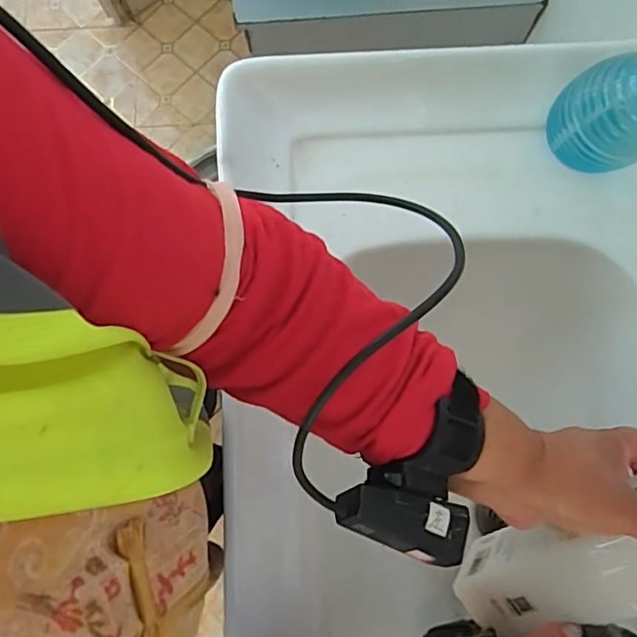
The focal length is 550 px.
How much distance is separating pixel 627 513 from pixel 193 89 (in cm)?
139.1

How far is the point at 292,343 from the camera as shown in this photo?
28.0cm

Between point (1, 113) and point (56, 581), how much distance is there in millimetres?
141

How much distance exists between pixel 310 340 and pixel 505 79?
12.66 inches

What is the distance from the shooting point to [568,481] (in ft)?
1.066

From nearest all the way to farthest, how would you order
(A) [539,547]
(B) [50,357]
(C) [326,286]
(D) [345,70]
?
(B) [50,357], (C) [326,286], (A) [539,547], (D) [345,70]

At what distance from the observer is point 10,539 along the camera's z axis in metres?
0.171

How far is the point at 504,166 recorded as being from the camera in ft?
1.528

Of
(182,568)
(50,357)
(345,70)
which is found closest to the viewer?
(50,357)

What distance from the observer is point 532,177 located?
0.464 m

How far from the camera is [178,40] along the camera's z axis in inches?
54.73

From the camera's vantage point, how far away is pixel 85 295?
0.181 metres

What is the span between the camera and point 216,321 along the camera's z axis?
0.261 metres

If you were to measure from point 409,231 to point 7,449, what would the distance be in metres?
0.364

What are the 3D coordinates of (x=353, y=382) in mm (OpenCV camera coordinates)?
(19, 32, 297)

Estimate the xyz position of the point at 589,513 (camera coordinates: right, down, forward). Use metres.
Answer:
(0.154, 0.108, 0.322)

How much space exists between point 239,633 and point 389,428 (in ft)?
0.683

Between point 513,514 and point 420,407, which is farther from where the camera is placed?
point 513,514

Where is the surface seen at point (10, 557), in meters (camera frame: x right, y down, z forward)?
(-0.090, 0.068, 0.171)

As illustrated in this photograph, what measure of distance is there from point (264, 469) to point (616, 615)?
0.839ft

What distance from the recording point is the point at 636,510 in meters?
0.320

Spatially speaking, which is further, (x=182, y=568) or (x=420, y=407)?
(x=420, y=407)
